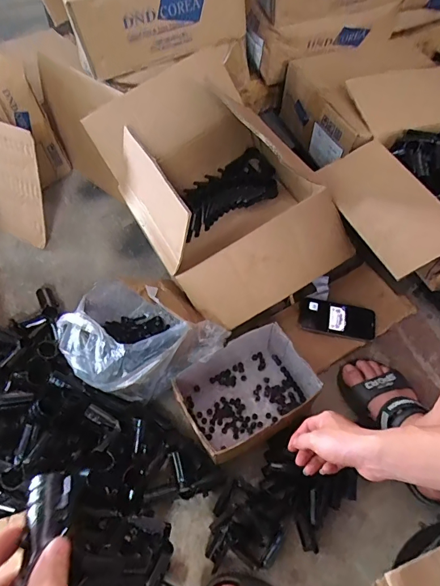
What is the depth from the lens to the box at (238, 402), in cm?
69.4
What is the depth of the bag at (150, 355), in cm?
70.8
